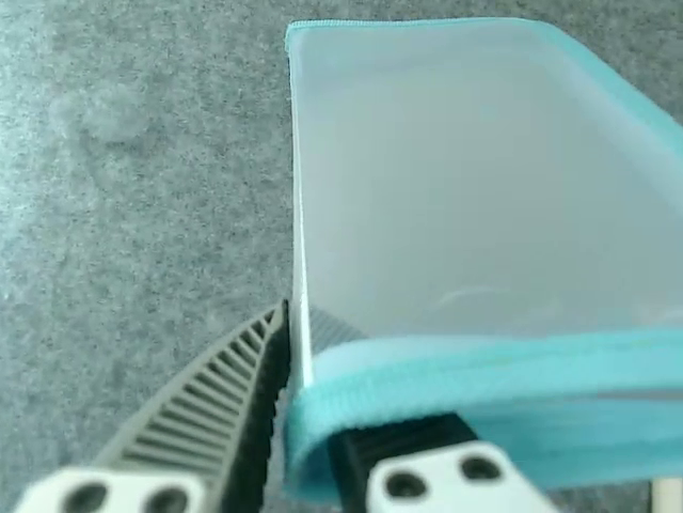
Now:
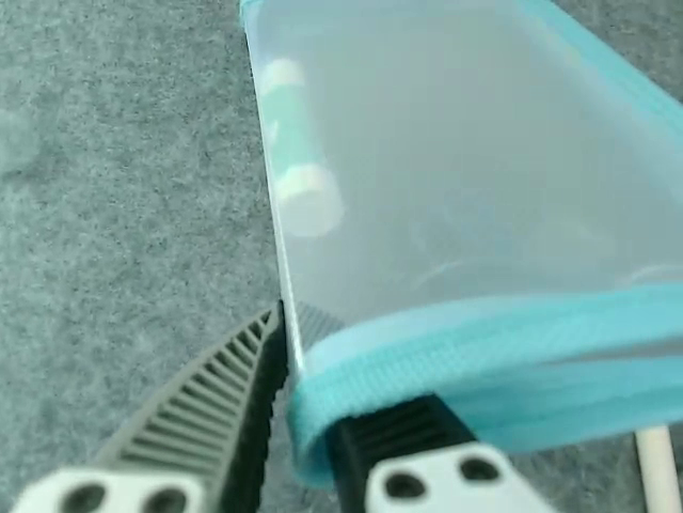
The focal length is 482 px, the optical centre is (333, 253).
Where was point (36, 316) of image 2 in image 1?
[120, 280]
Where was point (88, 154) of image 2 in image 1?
[188, 137]
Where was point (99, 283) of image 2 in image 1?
[182, 260]
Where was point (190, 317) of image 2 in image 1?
[259, 308]
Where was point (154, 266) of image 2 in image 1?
[233, 253]
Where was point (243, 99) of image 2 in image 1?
hidden
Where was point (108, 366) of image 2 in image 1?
[178, 338]
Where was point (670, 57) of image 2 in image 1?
out of view
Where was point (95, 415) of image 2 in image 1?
[159, 382]
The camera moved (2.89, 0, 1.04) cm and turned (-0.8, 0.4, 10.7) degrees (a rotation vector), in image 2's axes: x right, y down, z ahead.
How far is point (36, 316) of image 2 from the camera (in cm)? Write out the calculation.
Match in image 1: (120, 280)
Lens distortion: small
With the camera's turn undone = (120, 280) rotated by (0.8, -0.4, -10.7) degrees = (124, 313)
Disparity in x = 124 - 36 = 88 px
Pixels from centre = 124 - 333 = -209 px
Depth = (focal length * move right - pixels from centre * move ahead) / disparity = (482 * 2.89 - (-209) * 1.04) / 88 = (1392.98 - (-217.36)) / 88 = 1610.34 / 88 = 18.3 cm
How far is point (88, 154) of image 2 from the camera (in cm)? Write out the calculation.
Match in image 1: (188, 137)
Lens distortion: small
With the camera's turn undone = (188, 137) rotated by (0.8, -0.4, -10.7) degrees = (164, 159)
Disparity in x = 164 - 88 = 76 px
Pixels from centre = 164 - 333 = -169 px
Depth = (focal length * move right - pixels from centre * move ahead) / disparity = (482 * 2.89 - (-169) * 1.04) / 76 = (1392.98 - (-175.76)) / 76 = 1568.74 / 76 = 20.6 cm
